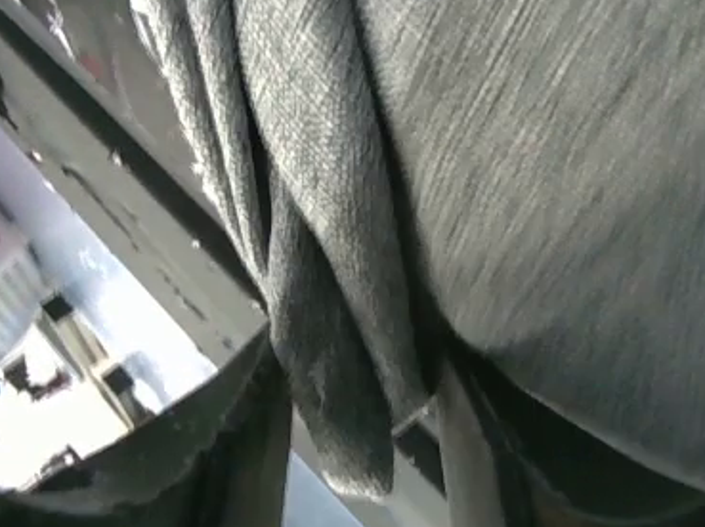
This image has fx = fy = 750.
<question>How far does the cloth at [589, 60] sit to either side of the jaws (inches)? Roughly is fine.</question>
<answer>Roughly 1 inch to the right for the cloth at [589, 60].</answer>
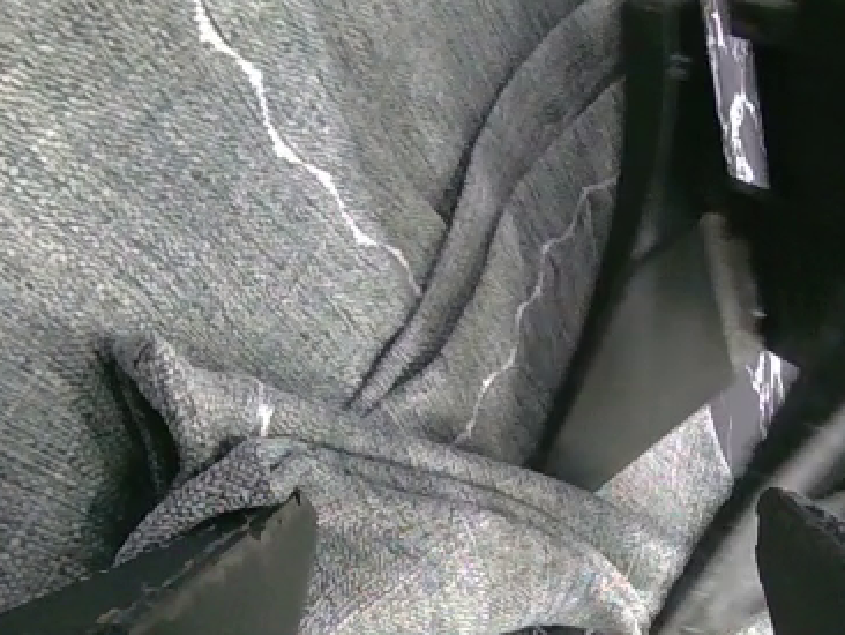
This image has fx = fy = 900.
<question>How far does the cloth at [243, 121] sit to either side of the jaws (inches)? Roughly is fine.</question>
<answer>Roughly 2 inches to the left for the cloth.</answer>
